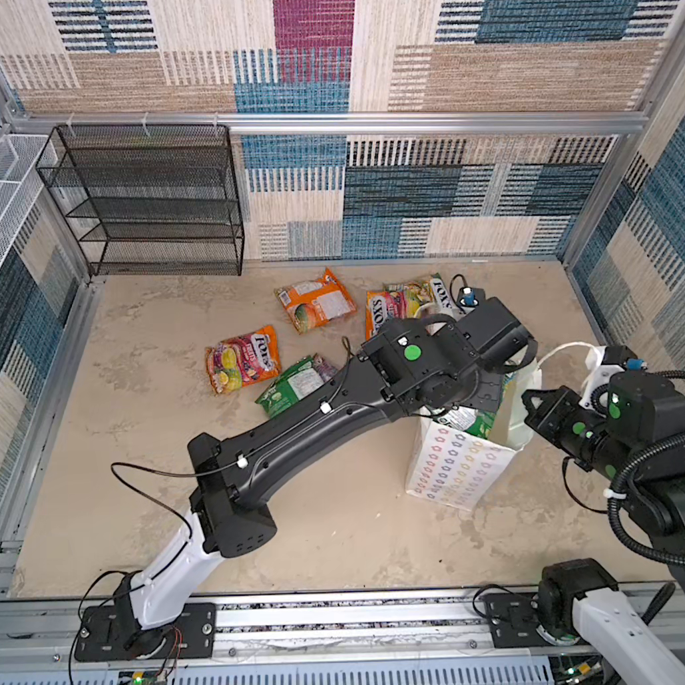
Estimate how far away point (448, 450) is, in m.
0.707
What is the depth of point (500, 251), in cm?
128.1
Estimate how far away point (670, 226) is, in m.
0.937
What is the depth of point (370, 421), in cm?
47.9
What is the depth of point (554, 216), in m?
1.204
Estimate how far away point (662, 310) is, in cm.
96.1
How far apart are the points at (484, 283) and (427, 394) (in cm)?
82.5
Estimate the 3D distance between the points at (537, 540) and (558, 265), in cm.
68.9
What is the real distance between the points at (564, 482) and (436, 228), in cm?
74.7
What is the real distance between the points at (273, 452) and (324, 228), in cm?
81.5
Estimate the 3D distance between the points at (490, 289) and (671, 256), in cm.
36.0
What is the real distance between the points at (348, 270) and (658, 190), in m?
0.641
